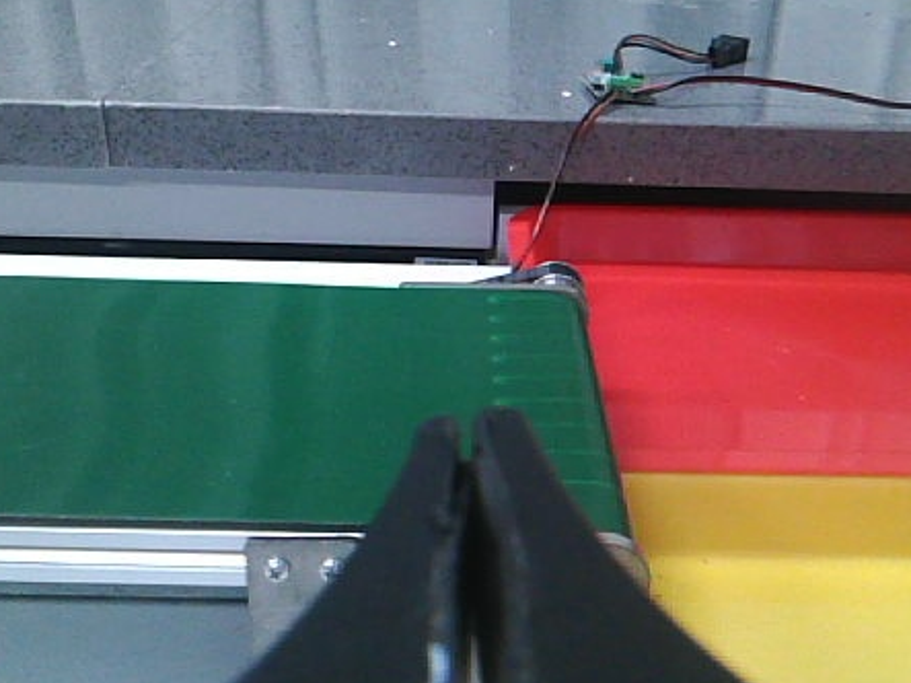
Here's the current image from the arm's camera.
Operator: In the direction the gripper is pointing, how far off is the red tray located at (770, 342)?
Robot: 37.1 centimetres
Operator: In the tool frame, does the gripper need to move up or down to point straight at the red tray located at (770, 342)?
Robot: down
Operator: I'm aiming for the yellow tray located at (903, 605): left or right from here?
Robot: right
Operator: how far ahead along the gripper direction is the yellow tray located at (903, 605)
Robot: 19.0 centimetres
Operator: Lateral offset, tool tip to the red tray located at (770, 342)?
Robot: right: 15.4 centimetres
